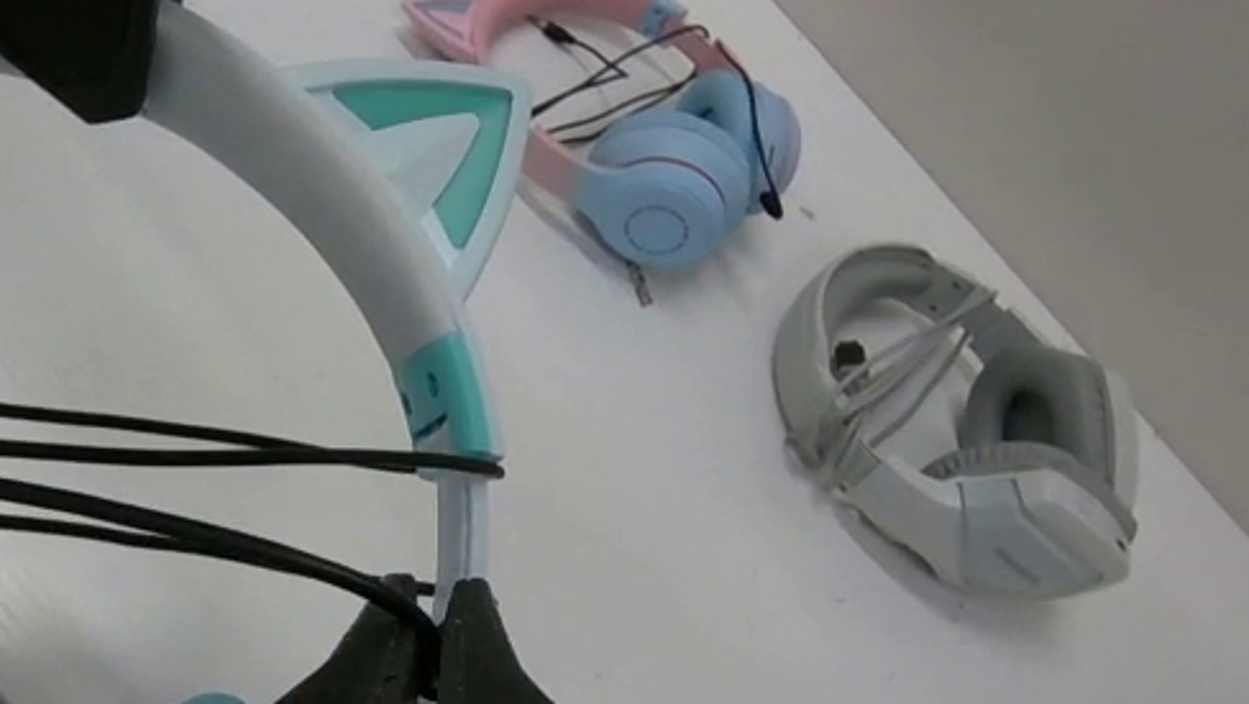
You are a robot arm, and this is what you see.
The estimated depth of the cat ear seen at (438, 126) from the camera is 19.1 cm.
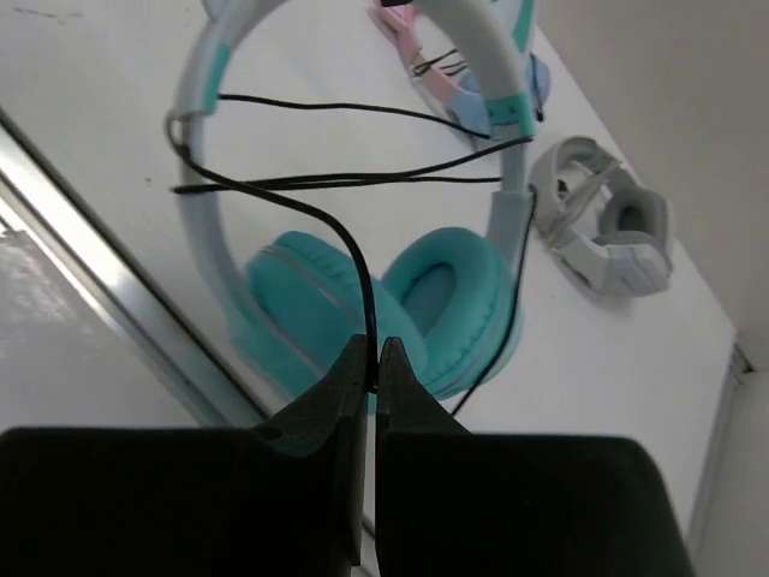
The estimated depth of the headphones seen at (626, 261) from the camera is 54.7 cm.
